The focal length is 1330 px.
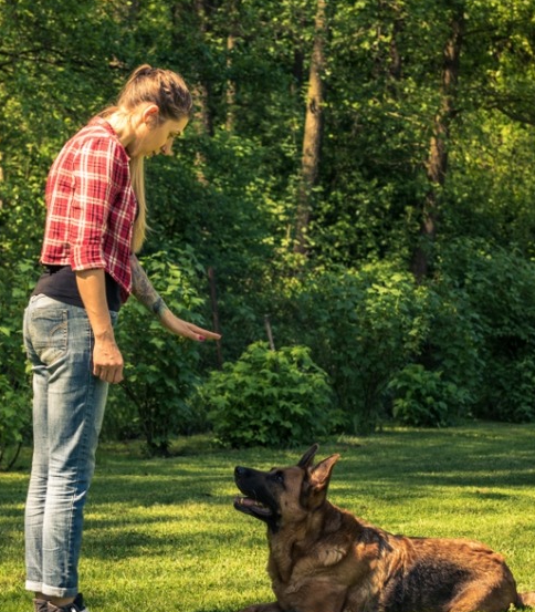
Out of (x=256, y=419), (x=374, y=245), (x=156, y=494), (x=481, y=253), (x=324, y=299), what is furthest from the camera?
(x=374, y=245)

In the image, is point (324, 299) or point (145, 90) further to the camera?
point (324, 299)

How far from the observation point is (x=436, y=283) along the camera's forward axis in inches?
922

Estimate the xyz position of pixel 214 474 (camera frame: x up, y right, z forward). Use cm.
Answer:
(-167, -52, 1321)

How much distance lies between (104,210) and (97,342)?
1.74ft

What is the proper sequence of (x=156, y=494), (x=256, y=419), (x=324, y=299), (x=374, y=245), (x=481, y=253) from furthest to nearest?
1. (x=374, y=245)
2. (x=481, y=253)
3. (x=324, y=299)
4. (x=256, y=419)
5. (x=156, y=494)

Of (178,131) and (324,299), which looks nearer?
(178,131)

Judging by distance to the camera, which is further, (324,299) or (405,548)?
(324,299)

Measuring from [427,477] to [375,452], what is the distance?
286 cm

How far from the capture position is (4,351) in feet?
44.8

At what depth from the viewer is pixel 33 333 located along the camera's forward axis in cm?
547

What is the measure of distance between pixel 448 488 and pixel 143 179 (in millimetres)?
7204

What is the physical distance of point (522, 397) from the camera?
23890mm

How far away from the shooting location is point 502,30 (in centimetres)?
3137

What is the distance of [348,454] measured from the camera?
15634 millimetres

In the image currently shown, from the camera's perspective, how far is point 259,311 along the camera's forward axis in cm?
2039

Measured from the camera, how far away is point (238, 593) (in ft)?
23.3

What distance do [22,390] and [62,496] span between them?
330 inches

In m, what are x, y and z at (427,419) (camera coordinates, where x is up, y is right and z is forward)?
(-1.78, 2.49, 20.81)

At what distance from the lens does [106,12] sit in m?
25.3

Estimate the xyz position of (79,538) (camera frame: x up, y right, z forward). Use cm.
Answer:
(-98, -80, 565)

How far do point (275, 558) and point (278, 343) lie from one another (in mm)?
13130

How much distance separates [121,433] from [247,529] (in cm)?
742
